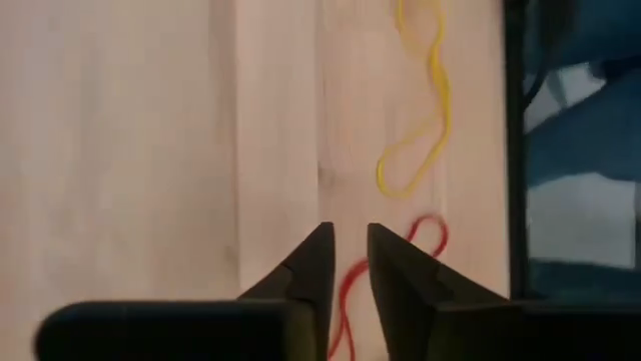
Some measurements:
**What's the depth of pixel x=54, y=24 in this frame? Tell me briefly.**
The camera depth at pixel x=54, y=24 is 14.9 centimeters.

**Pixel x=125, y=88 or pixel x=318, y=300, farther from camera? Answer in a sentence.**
In terms of distance to the camera, between pixel x=125, y=88 and pixel x=318, y=300 the larger belongs to pixel x=125, y=88.

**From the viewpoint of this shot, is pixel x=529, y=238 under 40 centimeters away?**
Yes

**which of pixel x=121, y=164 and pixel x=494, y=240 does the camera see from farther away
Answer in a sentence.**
Between pixel x=121, y=164 and pixel x=494, y=240, the greater distance from the camera belongs to pixel x=494, y=240.

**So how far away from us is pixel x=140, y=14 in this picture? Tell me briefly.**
Looking through the camera, pixel x=140, y=14 is about 16.0 centimeters away.

